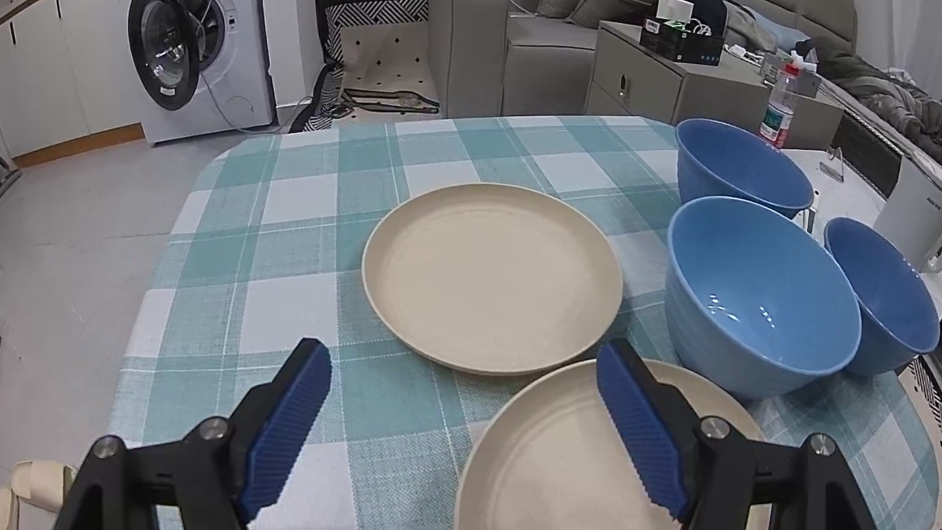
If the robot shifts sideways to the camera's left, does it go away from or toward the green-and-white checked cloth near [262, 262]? Toward.
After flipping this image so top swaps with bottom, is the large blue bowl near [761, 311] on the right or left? Right.
